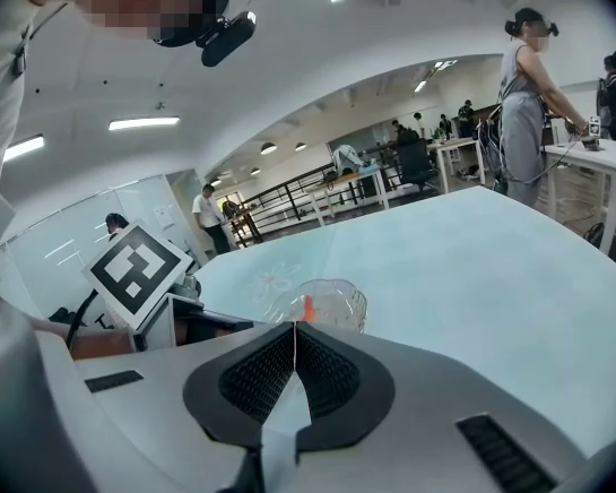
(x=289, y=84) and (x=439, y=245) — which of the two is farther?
(x=289, y=84)

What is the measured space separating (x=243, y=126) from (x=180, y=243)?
104.14 inches

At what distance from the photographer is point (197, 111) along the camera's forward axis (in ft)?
8.867

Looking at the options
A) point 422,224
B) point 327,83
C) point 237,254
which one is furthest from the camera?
point 327,83

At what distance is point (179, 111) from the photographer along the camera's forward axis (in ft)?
7.722

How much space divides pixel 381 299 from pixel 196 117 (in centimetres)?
475.4

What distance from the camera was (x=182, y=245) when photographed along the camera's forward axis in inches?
115.04

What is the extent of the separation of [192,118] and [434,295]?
15.697 ft

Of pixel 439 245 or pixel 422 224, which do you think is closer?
pixel 439 245

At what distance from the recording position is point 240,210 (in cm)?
309.0

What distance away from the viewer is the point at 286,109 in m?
2.433

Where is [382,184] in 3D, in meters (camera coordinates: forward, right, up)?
(1.858, 0.885, 0.717)

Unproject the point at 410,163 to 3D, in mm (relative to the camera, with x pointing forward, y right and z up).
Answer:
(2122, 1507, 1185)

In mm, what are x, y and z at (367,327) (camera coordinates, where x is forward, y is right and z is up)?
(206, 77, -105)

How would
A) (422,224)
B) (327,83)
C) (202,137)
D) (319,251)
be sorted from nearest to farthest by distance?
(422,224) → (319,251) → (327,83) → (202,137)

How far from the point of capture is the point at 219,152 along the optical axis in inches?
124.78

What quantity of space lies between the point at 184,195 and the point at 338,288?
4.482 meters

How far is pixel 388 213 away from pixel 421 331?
39.6 centimetres

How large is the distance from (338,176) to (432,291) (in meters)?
2.123

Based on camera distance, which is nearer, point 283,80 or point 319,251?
point 319,251

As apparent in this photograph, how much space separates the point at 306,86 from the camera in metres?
2.170

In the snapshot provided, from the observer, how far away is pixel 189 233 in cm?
310.3

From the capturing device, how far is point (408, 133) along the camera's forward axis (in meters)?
2.104
